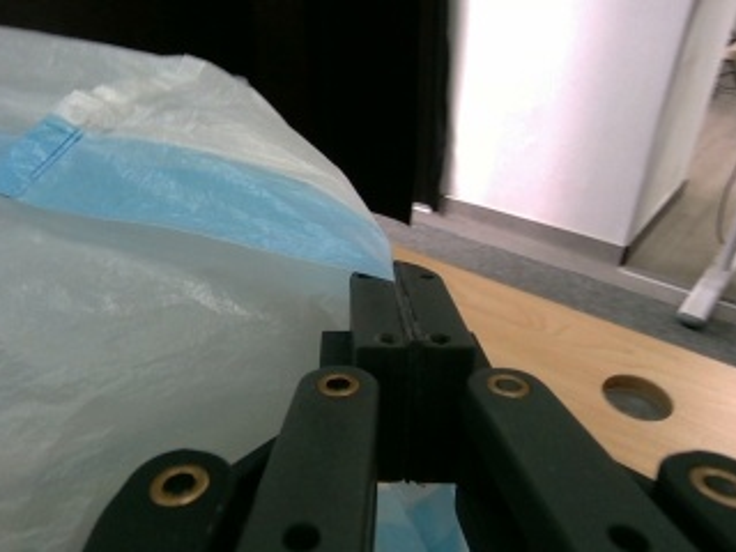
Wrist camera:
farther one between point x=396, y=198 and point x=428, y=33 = point x=396, y=198
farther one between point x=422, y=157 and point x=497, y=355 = point x=422, y=157
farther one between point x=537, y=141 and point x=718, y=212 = point x=718, y=212
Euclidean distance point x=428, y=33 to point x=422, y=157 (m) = 0.58
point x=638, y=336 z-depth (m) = 0.46
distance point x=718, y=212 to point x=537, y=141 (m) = 0.91
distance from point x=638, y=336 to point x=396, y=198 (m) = 1.32
